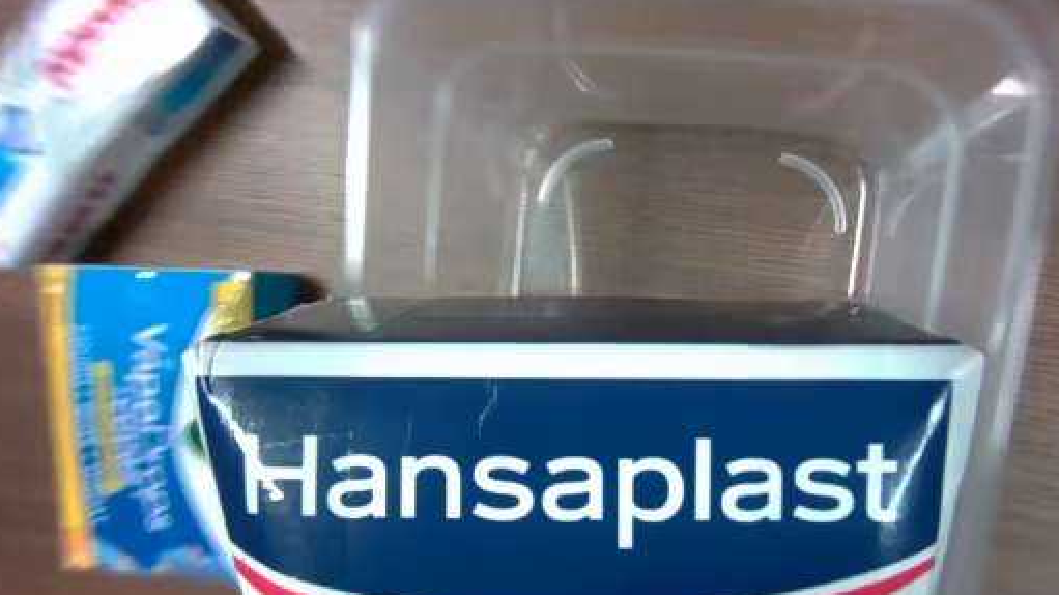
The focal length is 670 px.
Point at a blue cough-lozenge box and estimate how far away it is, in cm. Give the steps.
Pixel: (125, 316)
Opposite edges: (149, 574), (169, 270)
Apparent span = √((169 − 149)² + (574 − 270)²) = 305 px
Actual span ≈ 10.8 cm
Depth = focal length × actual span / apparent span = 670 × 10.8 / 305 = 23.7 cm
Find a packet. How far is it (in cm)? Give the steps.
Pixel: (589, 502)
Opposite edges: (226, 518), (950, 518)
Apparent span = 950 − 226 = 724 px
Actual span ≈ 7.1 cm
Depth = focal length × actual span / apparent span = 670 × 7.1 / 724 = 6.6 cm
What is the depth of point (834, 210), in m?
0.215
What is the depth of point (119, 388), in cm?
22.5
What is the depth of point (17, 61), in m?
0.213
